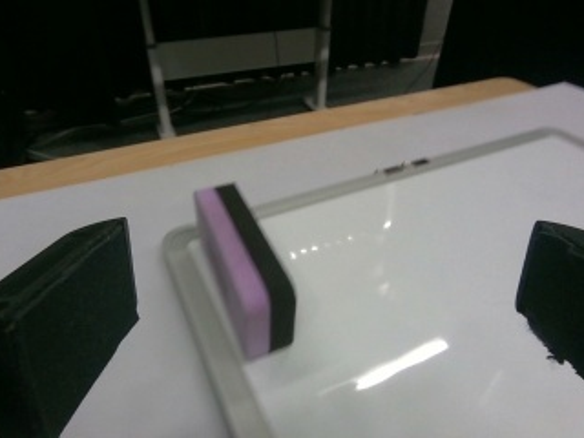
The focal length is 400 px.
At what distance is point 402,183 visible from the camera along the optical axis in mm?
360

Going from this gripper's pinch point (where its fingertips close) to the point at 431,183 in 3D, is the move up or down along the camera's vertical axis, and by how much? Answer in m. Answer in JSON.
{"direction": "up", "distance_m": 0.040}

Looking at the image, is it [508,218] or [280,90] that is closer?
[508,218]

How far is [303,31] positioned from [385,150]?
5.072 ft

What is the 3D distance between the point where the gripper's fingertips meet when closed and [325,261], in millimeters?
168

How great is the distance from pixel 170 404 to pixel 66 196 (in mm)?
226

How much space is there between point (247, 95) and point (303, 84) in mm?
359

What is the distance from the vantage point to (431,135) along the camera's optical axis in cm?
45.1

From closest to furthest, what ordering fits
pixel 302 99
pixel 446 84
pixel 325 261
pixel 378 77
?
pixel 325 261
pixel 446 84
pixel 302 99
pixel 378 77

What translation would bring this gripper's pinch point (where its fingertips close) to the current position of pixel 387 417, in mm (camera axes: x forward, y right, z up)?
(83, 39, -91)

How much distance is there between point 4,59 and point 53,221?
5.479ft

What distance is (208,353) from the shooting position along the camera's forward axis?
0.721 ft

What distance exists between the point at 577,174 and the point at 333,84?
2.152 metres

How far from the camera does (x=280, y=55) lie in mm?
1788

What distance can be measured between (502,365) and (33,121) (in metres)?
2.018

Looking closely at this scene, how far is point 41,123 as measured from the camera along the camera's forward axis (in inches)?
67.99

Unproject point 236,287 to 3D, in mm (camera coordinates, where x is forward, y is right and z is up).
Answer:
(199, -28, -34)

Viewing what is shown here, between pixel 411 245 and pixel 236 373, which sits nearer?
pixel 236 373

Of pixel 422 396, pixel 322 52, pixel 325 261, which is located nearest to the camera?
pixel 422 396

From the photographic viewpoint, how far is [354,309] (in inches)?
9.77

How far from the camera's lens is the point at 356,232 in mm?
305

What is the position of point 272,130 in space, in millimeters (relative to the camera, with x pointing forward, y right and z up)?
(493, -24, 110)

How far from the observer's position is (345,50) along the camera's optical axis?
2393 millimetres

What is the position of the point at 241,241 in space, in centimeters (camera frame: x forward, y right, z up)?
(22.1, -2.8, -1.3)

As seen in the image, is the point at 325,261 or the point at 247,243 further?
the point at 325,261

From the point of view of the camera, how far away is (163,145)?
0.456 metres

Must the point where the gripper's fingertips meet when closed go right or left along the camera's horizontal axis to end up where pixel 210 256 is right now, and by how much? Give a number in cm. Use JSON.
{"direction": "left", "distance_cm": 6.1}
